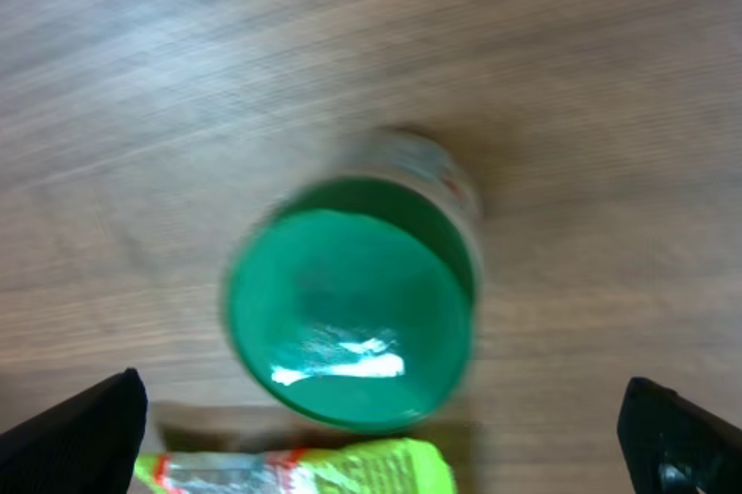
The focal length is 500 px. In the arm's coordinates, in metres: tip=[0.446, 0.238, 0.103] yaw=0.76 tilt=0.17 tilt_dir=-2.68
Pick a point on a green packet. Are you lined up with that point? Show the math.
Green packet: at (394, 465)
Where the gripper would land: (390, 359)
Error right in the image ≈ -0.010 m
Error up in the image ≈ -0.125 m
Image right, in the arm's axes = (cos(yaw), sin(yaw)) = (cos(0.76), sin(0.76)) = (0.725, 0.689)
Image up, in the arm's axes = (-sin(yaw), cos(yaw)) = (-0.689, 0.725)
Move = error right * image right + error up * image up = -0.010 * (0.725, 0.689) + (-0.125) * (-0.689, 0.725) = (0.079, -0.098) m
New position = tip + move = (0.446, 0.238) + (0.079, -0.098) = (0.525, 0.140) m
Length of the move = sqrt(0.079^2 + (-0.098)^2) = 0.126 m
Lined up (within 0.02 m)? 0.126 >= 0.02, so no
